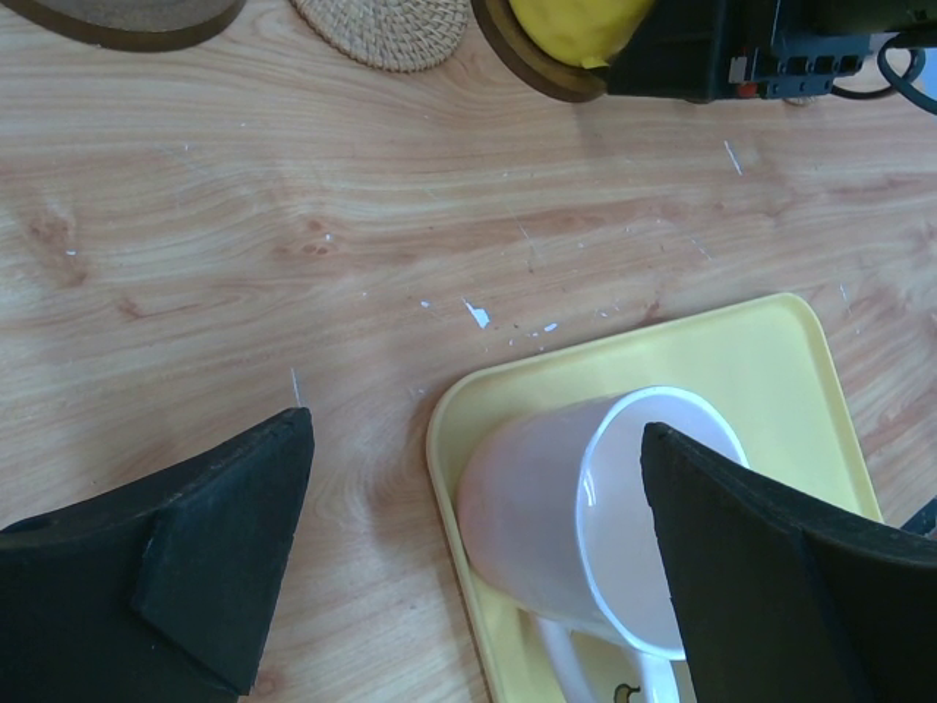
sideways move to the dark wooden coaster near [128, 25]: 13.3 centimetres to the left.
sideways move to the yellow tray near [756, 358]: 17.7 centimetres to the right.
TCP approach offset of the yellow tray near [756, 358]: 15.8 centimetres.
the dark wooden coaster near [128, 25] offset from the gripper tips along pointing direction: 14.6 centimetres.
